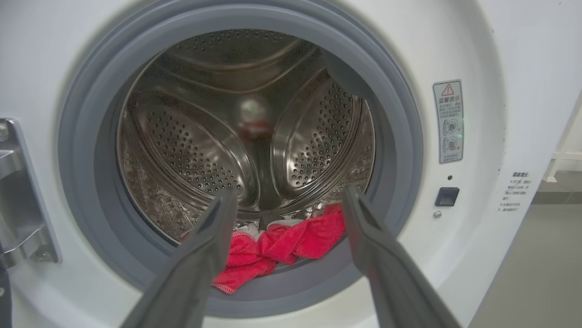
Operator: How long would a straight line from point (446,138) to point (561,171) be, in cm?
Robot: Approx. 163.7 centimetres.
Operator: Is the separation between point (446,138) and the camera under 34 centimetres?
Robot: Yes.
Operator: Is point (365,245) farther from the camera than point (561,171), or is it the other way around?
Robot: Point (561,171).
